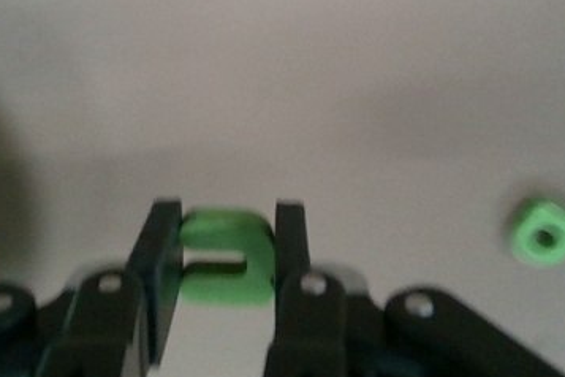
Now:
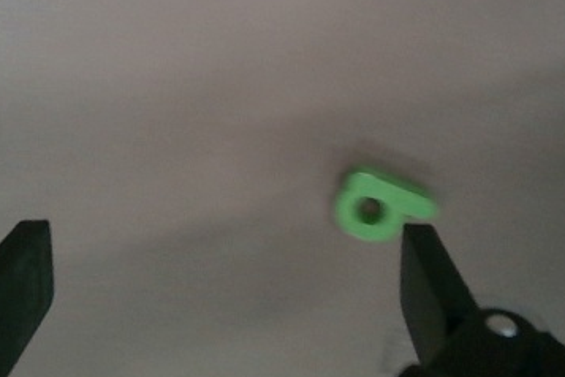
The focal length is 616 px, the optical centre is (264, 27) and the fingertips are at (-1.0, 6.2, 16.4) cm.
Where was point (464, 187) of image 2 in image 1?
out of view
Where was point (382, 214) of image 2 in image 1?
[558, 239]
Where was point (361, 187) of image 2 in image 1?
[546, 215]
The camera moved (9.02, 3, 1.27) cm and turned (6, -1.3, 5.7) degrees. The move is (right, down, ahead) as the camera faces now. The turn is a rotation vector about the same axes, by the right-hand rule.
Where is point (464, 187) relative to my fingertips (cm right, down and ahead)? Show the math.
Match in image 1: out of view, so can't triangulate
Depth ≈ 22.5 cm
Right of the camera = (x - centre x) · depth / focal length = (464 - 264) · 22.5 / 616 = 7.3 cm
Down from the camera = (y - centre y) · depth / focal length = (187 - 27) · 22.5 / 616 = 5.8 cm
Offset = (right, down, depth) - fingertips = (7.3, 5.8, 22.5) - (-1.0, 6.2, 16.4) = (8.3, -0.4, 6.1) cm
Between the fingers? no
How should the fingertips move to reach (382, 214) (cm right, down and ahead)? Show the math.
Match in image 1: (558, 239)
Lens distortion: small
With the camera's turn undone = (558, 239) rotated by (-6, 1.3, -5.7) degrees = (612, 284)
Disparity in x = 612 - 382 = 230 px
Pixels from centre = 612 - 264 = 348 px
Depth = (focal length · move right - pixels from centre · move ahead) / disparity = (616 · 9.02 - 348 · 1.27) / 230 = (5556.32 - 441.96) / 230 = 5114.36 / 230 = 22.2 cm
Right of the camera = (x - centre x) · depth / focal length = (382 - 264) · 22.2 / 616 = 4.3 cm
Down from the camera = (y - centre y) · depth / focal length = (214 - 27) · 22.2 / 616 = 6.7 cm
Offset = (right, down, depth) - fingertips = (4.3, 6.7, 22.2) - (-1.0, 6.2, 16.4) = (5.3, 0.5, 5.8) cm
Between the fingers? no
